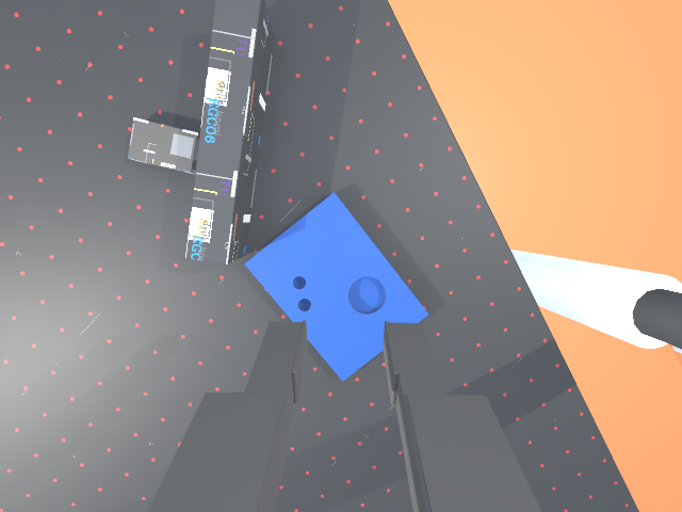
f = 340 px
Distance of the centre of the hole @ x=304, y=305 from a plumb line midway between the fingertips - 0.057 m
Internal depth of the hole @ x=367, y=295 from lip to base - 0.010 m
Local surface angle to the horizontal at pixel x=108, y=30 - 0°
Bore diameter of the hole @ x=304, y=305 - 0.015 m
